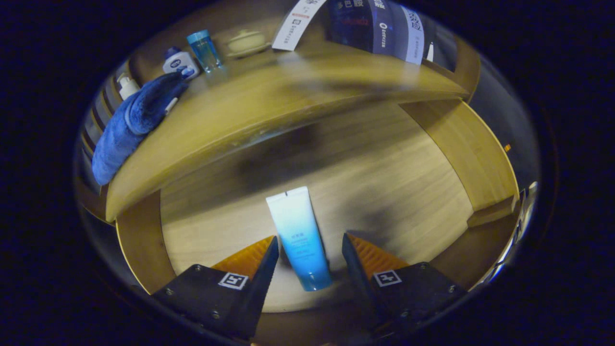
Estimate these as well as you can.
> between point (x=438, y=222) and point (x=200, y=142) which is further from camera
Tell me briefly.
Looks like point (x=438, y=222).
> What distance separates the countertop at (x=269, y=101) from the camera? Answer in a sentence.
The depth is 3 inches.
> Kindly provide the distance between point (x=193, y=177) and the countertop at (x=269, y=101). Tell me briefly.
Approximately 8 inches.
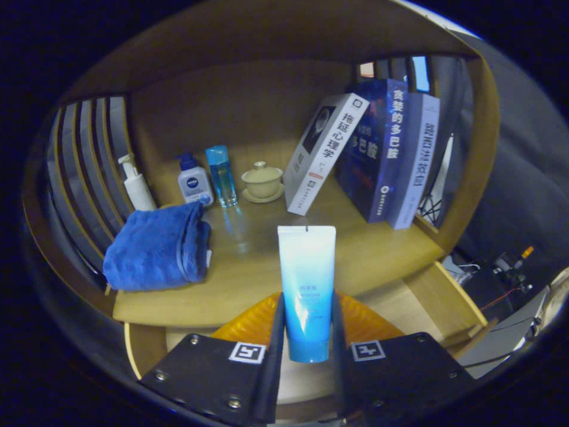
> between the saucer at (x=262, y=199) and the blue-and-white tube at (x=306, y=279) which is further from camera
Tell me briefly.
Looks like the saucer.
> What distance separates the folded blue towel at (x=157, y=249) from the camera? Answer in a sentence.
The depth is 8 inches.
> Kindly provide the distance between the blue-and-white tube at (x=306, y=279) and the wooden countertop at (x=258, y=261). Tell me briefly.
Approximately 6 inches.
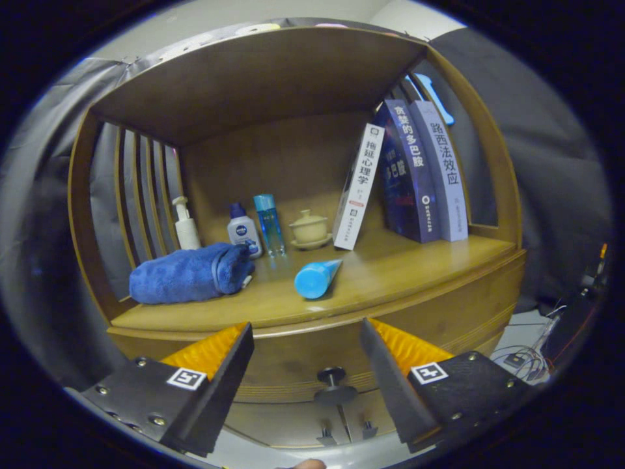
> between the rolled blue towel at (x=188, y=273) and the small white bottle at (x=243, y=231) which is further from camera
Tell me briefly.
Looks like the small white bottle.
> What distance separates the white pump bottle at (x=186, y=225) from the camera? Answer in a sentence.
The depth is 16 inches.
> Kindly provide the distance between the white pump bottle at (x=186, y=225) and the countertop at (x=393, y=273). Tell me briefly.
Approximately 16 inches.
